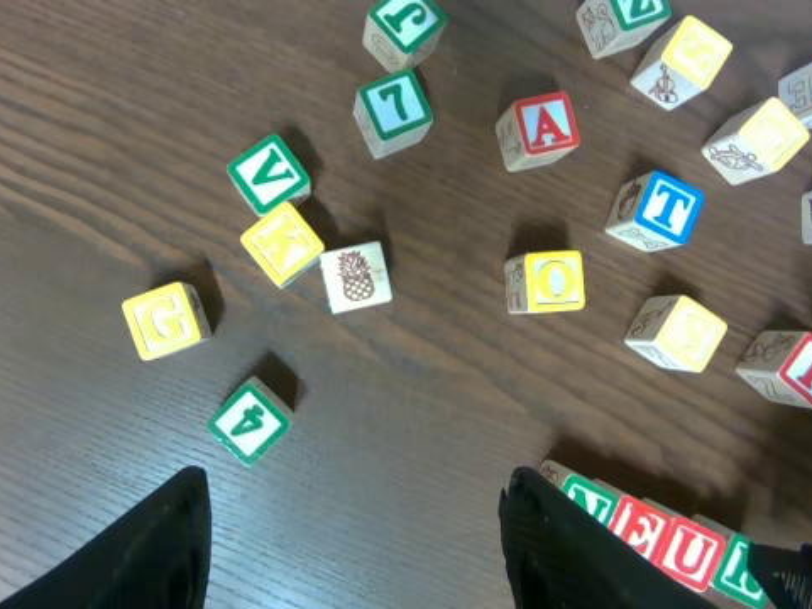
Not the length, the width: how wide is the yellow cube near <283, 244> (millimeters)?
29

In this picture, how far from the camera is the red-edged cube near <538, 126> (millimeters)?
276

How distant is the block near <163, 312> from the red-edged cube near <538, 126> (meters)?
0.207

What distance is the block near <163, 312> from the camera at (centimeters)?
26.0

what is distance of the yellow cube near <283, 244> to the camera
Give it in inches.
10.4

